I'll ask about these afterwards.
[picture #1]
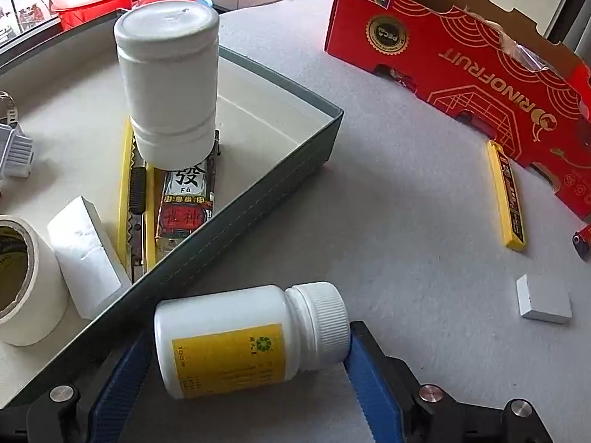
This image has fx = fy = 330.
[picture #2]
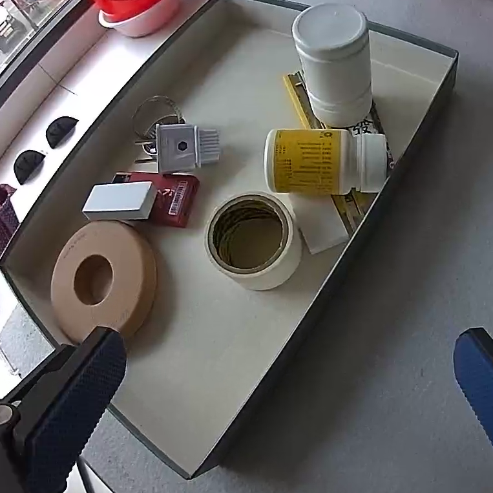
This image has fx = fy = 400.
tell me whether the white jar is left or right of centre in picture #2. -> Right.
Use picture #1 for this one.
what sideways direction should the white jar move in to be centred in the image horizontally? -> Right.
